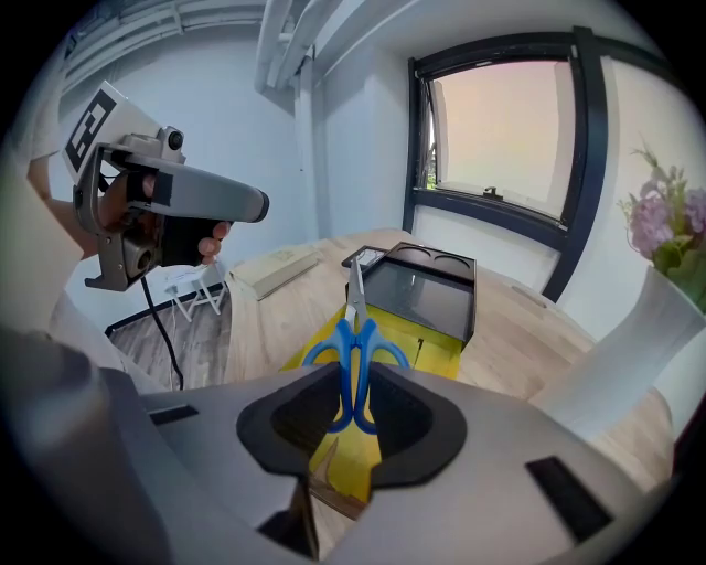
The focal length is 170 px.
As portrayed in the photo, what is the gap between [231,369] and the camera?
219 mm

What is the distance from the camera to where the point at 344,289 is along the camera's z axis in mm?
401

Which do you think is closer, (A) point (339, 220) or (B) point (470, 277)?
(B) point (470, 277)

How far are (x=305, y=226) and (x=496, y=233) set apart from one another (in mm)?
1572

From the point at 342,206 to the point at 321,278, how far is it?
40.97 inches

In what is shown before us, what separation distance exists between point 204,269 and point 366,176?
1479 millimetres

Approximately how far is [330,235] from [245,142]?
47.22 inches

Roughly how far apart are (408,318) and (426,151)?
3.673 ft

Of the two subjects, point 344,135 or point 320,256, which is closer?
point 320,256

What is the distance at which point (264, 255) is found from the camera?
0.48m

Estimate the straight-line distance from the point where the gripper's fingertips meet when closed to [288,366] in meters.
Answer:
0.13

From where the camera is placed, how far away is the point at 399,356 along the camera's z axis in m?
0.11

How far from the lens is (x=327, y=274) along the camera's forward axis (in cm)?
46.4

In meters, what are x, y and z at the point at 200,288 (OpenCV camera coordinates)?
(-1.664, 0.069, 1.406)

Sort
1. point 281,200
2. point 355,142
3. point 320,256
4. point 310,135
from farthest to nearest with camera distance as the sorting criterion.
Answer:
point 281,200
point 310,135
point 355,142
point 320,256

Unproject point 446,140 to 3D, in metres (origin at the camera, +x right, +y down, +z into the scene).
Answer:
(0.565, -0.880, 0.774)

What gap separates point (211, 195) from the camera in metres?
0.08

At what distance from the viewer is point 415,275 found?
0.33m

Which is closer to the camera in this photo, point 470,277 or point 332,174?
point 470,277

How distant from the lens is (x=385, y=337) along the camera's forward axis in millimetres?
273

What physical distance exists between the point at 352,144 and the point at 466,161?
0.71 m

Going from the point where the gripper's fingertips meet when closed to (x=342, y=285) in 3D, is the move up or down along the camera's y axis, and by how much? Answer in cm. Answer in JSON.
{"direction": "up", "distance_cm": 4.5}

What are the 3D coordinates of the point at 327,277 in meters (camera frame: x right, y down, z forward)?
(-0.077, -0.012, 0.448)

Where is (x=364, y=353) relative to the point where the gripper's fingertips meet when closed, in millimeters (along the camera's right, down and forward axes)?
(13, -5, 0)

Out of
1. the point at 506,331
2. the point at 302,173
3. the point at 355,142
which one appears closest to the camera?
the point at 506,331

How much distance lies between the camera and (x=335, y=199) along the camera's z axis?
4.408 feet

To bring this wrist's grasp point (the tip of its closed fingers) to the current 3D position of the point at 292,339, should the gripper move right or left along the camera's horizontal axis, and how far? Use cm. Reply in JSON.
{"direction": "left", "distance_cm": 10.4}
